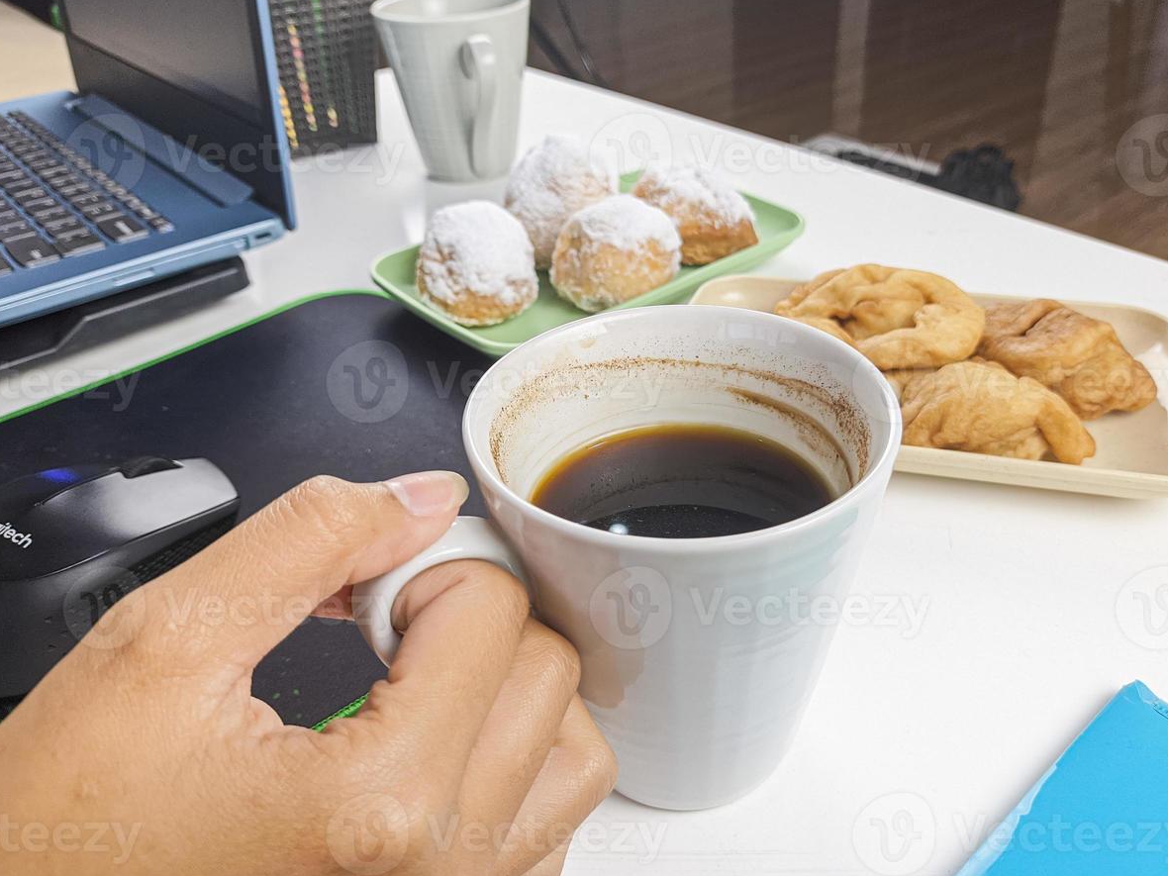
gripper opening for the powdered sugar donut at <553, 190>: 51 mm
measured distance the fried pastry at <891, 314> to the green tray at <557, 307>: 157 mm
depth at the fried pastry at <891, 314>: 508 mm
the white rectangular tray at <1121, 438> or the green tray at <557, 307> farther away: the green tray
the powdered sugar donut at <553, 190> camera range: 620 mm
